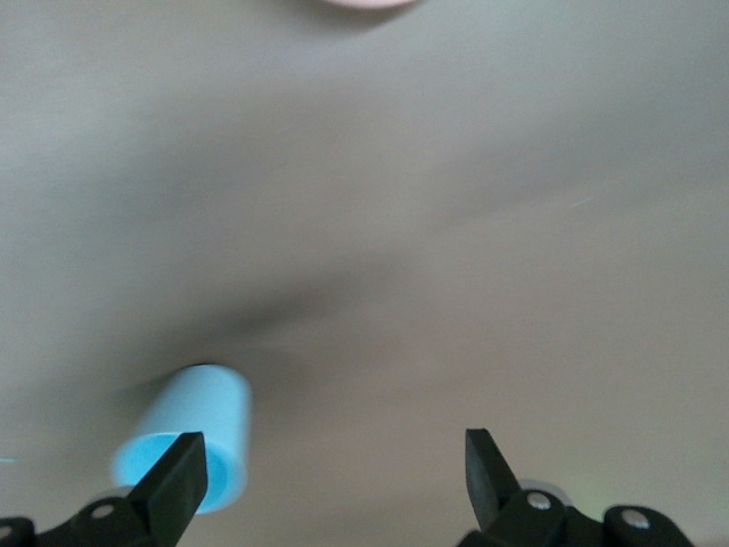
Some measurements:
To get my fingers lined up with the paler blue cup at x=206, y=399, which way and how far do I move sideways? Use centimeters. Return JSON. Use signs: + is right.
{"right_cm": -10.3}
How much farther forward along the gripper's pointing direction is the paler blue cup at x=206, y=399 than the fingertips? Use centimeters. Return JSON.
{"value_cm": 14.7}
